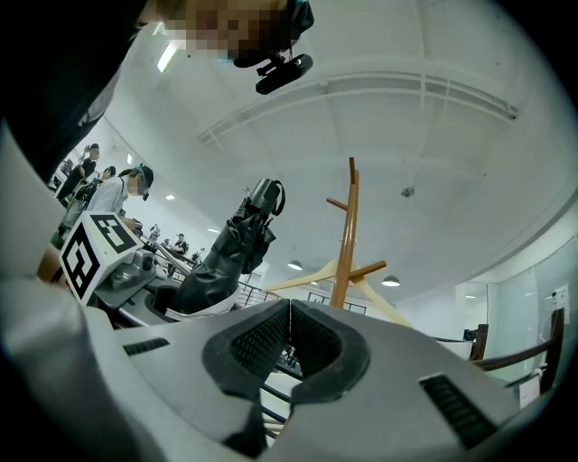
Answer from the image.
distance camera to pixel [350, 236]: 0.34 meters.
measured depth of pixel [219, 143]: 2.65 meters.
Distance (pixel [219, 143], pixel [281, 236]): 3.69 meters.
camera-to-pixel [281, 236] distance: 5.26 meters.
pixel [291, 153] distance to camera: 2.53 meters.
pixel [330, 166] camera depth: 2.49 meters.
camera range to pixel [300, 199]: 3.54 meters.
